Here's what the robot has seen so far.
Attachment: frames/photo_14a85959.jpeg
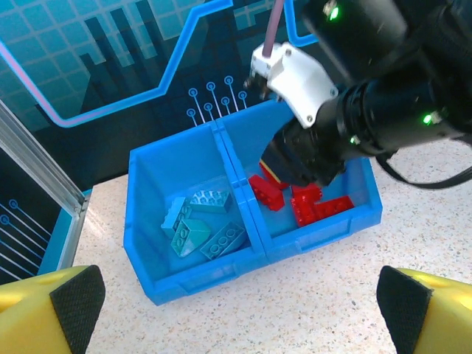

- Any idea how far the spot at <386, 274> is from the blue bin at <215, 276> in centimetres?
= 29.1
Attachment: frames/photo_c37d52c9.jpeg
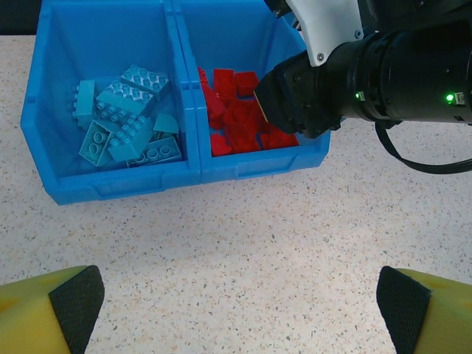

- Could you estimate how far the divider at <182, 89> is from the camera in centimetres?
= 28.8
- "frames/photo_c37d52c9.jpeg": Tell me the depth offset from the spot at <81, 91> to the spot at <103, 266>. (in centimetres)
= -7.6
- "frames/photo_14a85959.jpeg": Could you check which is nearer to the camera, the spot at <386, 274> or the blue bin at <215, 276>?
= spot at <386, 274>
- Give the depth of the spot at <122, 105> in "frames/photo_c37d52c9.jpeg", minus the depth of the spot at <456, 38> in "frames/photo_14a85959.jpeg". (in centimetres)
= 22.8
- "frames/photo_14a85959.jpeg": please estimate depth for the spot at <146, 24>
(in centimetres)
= 47.8
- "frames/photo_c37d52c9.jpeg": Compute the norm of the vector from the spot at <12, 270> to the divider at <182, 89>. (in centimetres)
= 24.9
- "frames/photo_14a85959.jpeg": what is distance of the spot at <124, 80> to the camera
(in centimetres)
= 52.8
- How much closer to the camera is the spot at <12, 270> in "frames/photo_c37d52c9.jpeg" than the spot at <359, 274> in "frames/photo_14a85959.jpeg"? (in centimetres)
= 6.4
